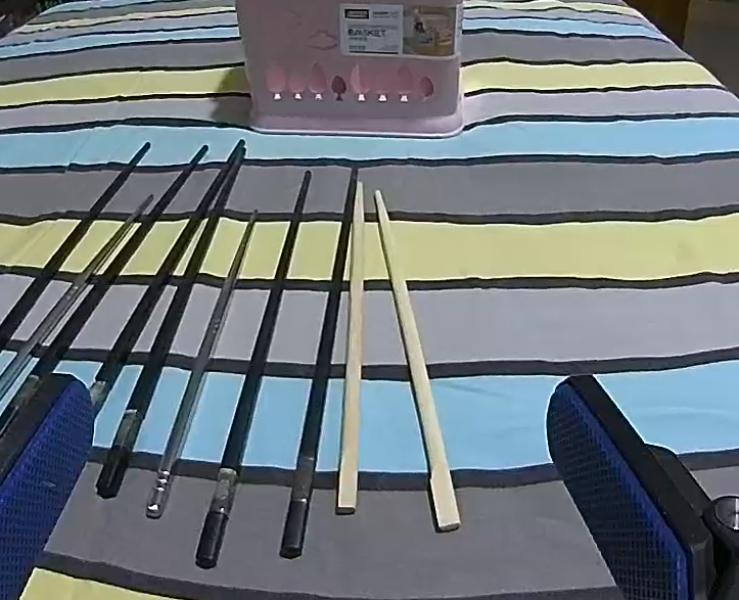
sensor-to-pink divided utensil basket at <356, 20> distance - 0.35 m.
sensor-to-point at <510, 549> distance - 0.20 m.
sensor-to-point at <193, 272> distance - 0.31 m.
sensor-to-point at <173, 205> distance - 0.35 m.
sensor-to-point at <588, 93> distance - 0.43 m.
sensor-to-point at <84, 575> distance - 0.19 m.
